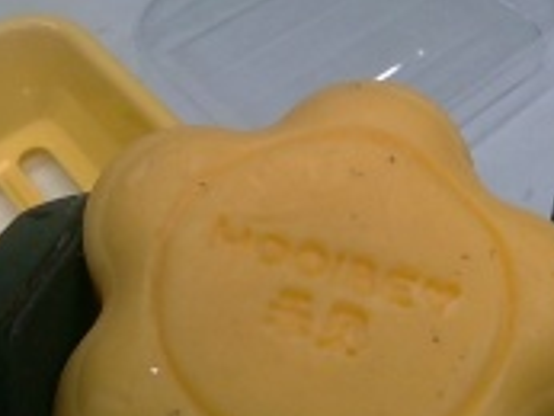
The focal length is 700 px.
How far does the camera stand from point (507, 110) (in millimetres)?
233

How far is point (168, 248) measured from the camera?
0.06 metres

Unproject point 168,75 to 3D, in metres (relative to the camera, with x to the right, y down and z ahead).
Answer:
(-0.037, -0.045, 0.234)

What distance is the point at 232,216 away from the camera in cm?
6.4

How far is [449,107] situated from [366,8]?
0.05 metres

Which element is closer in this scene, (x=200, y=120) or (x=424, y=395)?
(x=424, y=395)

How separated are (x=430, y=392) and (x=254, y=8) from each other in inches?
8.50

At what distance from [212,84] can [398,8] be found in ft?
0.26

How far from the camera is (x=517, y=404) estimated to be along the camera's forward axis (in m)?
0.06

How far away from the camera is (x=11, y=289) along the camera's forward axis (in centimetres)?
6.9

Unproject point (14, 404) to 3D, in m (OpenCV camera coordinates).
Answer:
(-0.025, 0.018, 0.064)

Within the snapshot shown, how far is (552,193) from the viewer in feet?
0.71

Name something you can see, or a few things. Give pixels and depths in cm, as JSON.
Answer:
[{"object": "flower-shaped yellow soap", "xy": [321, 337], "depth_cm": 6.0}]

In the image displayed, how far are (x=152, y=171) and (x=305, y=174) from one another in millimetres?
15

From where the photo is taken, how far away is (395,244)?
63 millimetres

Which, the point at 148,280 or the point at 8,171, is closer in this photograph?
the point at 148,280

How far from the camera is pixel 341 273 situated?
0.06 metres

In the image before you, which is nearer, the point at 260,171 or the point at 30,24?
the point at 260,171
